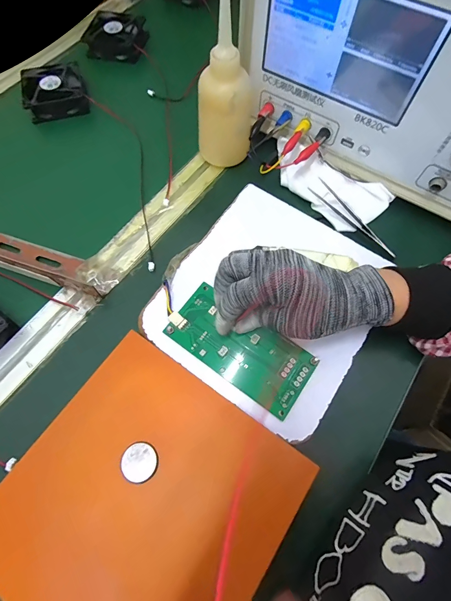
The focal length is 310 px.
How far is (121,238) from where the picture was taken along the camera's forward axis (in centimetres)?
35.4

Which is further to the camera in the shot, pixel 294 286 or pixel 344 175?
pixel 344 175

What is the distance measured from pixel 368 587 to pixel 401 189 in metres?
0.358

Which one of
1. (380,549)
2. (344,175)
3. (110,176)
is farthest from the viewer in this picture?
(110,176)

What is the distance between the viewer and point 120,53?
18.80 inches

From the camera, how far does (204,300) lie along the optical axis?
0.305m

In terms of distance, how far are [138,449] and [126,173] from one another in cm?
43.5

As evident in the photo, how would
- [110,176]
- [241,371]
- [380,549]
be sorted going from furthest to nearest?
[110,176]
[241,371]
[380,549]

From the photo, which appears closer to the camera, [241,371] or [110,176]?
[241,371]

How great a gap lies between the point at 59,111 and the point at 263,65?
28.5 centimetres

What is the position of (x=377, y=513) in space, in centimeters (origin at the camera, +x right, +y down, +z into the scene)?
(10.2, 14.4, 20.8)

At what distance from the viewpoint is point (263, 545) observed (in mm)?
227

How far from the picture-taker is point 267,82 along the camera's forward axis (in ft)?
1.144

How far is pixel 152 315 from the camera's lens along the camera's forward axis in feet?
0.987

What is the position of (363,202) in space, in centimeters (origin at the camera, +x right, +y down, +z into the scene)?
(16.0, -11.3, 35.8)

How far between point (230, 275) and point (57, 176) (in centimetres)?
38.5

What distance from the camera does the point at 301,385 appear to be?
277 millimetres

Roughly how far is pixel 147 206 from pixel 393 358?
32.5 centimetres

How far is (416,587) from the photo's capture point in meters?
0.165

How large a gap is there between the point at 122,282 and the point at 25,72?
14.08 inches

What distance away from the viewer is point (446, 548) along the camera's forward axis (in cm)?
17.0

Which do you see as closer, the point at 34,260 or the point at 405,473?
the point at 405,473

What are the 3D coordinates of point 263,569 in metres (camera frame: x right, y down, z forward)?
(0.027, 0.192, 0.220)
